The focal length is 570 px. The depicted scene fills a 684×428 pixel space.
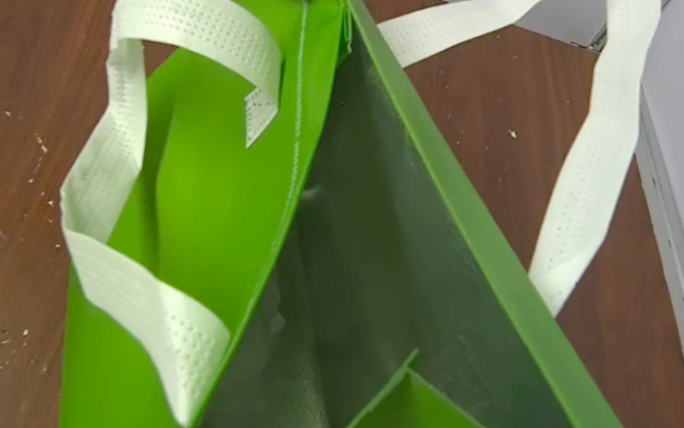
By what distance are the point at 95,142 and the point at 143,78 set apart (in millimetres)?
30

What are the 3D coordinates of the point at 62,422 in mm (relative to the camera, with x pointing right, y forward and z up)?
(-145, 308, -99)

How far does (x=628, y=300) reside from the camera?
0.487m

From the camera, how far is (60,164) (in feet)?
1.296

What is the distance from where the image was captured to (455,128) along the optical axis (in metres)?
0.535

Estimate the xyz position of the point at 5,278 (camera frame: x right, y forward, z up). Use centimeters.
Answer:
(-20.3, 34.8, -3.5)

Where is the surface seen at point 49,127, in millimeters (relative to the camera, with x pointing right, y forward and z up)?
(-212, 407, 60)

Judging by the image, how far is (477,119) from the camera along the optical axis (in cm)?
54.8

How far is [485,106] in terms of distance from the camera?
1.844ft

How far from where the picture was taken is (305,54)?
7.56 inches

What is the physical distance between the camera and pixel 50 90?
0.421 meters

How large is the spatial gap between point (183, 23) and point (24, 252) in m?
0.236

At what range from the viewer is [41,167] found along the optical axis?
1.278 feet

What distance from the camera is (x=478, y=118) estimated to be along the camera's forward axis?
0.549m

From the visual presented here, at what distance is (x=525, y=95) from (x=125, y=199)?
0.471 meters
